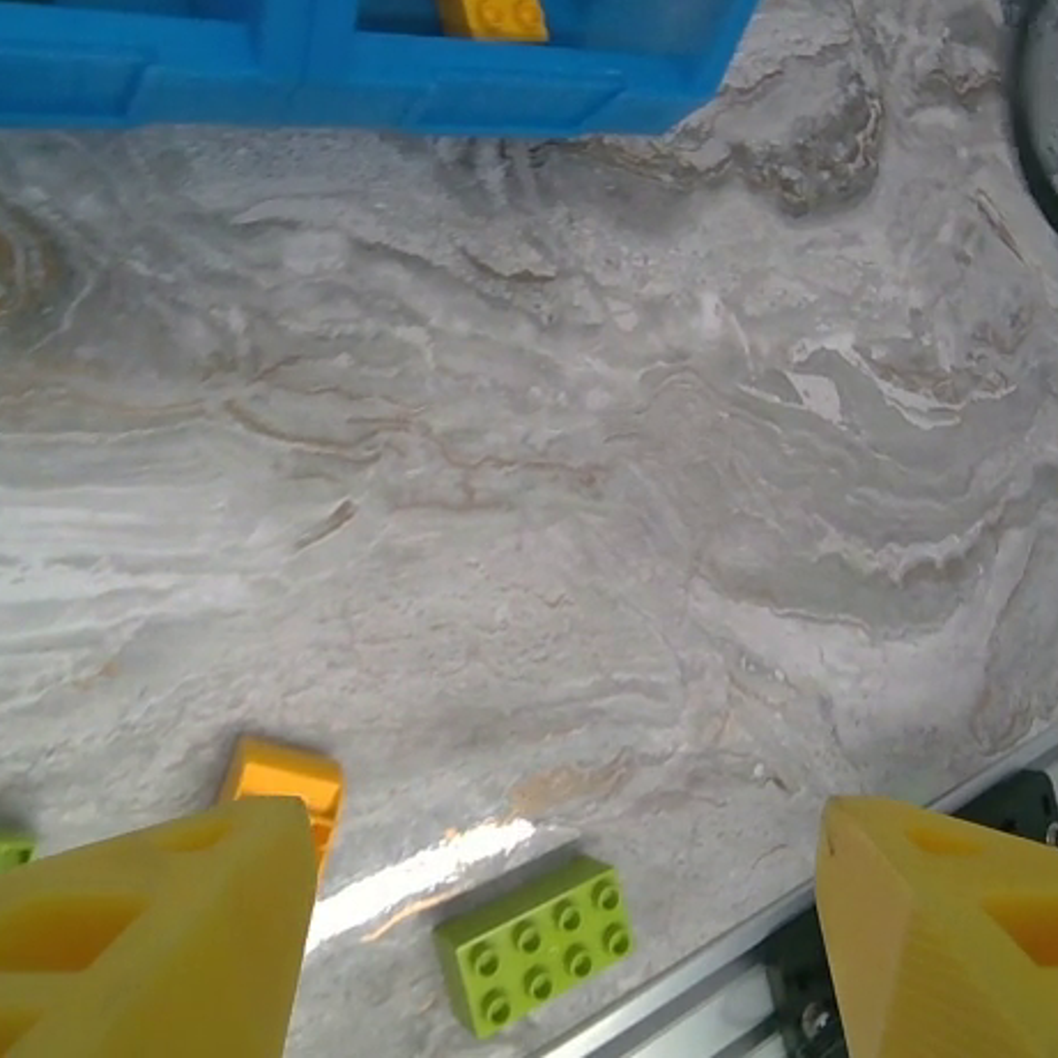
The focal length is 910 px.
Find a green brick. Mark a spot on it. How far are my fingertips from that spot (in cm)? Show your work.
Where the fingertips would meet: pixel (564, 846), depth ≈ 9.3 cm
Green brick: pixel (548, 937), depth ≈ 29.9 cm
Forward = object depth - fingertip depth = 29.9 - 9.3 = 20.6 cm
Right of the fingertips ≈ -0.2 cm
Down from the fingertips ≈ 10.8 cm
Distance = sqrt(forward^2 + right^2 + down^2) = sqrt(20.6^2 + (-0.2)^2 + 10.8^2) = 23.3 cm
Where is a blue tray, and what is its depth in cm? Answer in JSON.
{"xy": [267, 40], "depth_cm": 23.7}
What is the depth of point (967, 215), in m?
0.488
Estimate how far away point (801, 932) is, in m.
0.371
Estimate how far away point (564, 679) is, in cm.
33.4
